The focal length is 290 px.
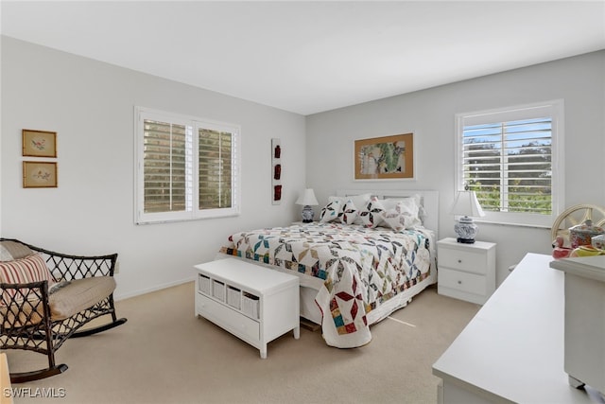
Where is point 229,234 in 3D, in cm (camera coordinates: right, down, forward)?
(-105, 46, 421)

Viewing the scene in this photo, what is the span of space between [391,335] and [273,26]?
2.70m

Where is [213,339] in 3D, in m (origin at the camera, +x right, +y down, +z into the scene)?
(-0.72, 1.11, 2.38)

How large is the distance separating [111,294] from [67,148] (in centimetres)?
150

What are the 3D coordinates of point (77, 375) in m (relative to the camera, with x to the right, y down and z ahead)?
(-1.47, 1.14, 1.92)

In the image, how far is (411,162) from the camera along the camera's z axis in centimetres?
398

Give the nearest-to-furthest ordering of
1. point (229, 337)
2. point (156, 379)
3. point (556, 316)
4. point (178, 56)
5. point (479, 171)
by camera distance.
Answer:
point (556, 316) → point (156, 379) → point (229, 337) → point (178, 56) → point (479, 171)

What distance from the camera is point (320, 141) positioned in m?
5.09

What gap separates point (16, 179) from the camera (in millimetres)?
2576

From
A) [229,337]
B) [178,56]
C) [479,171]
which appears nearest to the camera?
[229,337]

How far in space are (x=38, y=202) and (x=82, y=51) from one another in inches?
58.8

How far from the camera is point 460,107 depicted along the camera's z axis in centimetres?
355

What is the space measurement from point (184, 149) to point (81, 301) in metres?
2.08

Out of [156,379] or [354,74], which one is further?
[354,74]

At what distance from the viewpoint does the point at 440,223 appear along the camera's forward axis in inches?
148

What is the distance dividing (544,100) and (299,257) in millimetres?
2981

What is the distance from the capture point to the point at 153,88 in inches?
134

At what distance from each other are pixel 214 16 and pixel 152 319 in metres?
2.65

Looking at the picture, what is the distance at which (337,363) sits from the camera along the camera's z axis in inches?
80.6

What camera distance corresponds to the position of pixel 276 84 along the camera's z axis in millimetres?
3697

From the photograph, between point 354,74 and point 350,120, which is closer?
point 354,74

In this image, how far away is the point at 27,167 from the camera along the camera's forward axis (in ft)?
8.62

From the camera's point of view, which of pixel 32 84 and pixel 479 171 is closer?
pixel 32 84
